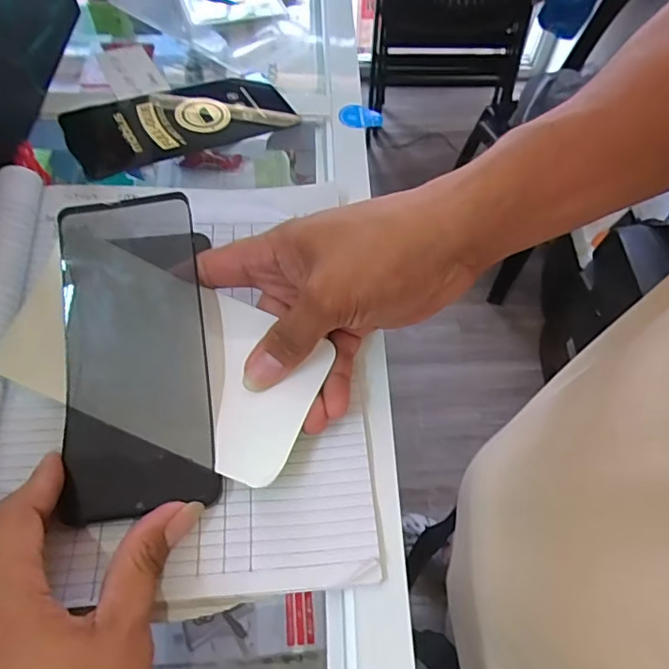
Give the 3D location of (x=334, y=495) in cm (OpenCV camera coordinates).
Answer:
(0.0, 8.0, 26.3)

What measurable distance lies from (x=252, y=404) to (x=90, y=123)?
245 mm

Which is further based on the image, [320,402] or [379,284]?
[320,402]

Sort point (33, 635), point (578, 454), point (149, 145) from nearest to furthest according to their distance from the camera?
point (33, 635) < point (578, 454) < point (149, 145)

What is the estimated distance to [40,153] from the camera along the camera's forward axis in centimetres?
40.8

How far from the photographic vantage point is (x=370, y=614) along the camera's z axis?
23.9 centimetres

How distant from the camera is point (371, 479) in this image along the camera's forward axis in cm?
26.6

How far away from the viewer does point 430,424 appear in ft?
4.568

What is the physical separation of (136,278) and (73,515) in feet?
0.395

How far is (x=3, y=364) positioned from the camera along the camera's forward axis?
10.60 inches

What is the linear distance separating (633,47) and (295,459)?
276 mm

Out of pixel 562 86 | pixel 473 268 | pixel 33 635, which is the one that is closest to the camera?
pixel 33 635

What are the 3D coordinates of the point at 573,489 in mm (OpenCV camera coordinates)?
(103, 67, 227)

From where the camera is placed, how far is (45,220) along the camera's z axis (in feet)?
1.072

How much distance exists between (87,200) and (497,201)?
0.252m

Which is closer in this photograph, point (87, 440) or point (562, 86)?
point (87, 440)

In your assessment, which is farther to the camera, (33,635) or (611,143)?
(611,143)

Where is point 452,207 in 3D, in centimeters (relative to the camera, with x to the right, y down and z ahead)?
(5.4, -5.8, 24.1)

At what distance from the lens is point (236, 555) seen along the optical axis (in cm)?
24.6

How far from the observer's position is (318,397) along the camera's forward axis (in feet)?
0.892

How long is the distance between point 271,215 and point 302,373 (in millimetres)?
126

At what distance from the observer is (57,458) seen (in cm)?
25.4

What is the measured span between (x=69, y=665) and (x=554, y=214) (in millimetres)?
273
